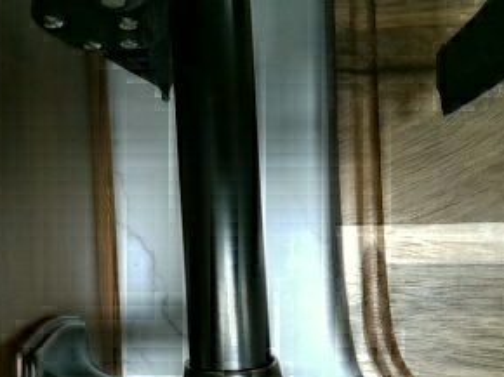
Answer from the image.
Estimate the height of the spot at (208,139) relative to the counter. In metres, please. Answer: Its height is 0.080 m.
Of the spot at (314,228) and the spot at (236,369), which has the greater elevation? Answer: It's the spot at (236,369).
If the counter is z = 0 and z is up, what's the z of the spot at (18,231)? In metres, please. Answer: It's 0.092 m up.
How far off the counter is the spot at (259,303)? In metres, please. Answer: Its height is 0.076 m.
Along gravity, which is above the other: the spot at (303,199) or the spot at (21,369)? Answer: The spot at (21,369) is higher.
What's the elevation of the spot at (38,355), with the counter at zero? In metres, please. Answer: It's 0.092 m up.
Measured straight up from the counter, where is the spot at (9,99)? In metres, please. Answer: Its height is 0.093 m.
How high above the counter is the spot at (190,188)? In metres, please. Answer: Its height is 0.079 m.
